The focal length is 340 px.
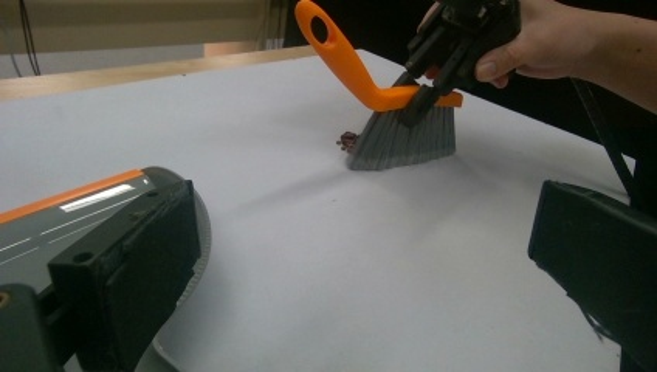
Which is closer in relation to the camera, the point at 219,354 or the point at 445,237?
the point at 219,354

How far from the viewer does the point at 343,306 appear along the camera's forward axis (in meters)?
0.202

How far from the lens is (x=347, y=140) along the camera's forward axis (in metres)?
0.368

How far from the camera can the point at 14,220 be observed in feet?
0.652

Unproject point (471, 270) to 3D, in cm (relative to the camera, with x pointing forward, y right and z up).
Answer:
(24.6, 10.5, -6.2)

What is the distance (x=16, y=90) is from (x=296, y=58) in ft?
1.350

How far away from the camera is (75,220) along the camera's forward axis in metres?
0.209

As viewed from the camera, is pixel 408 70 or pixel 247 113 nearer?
pixel 408 70

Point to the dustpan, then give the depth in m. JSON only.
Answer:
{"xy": [68, 217], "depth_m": 0.210}

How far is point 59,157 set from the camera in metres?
0.261

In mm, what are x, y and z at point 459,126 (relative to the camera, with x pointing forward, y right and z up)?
(466, 182, 83)

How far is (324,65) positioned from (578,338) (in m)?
0.507

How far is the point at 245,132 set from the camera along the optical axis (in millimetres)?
346

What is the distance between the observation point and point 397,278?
0.227 metres

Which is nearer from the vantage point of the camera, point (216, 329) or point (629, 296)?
point (629, 296)

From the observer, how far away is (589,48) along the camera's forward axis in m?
0.301

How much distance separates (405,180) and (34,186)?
0.294 meters

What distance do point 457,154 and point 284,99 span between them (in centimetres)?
22.4
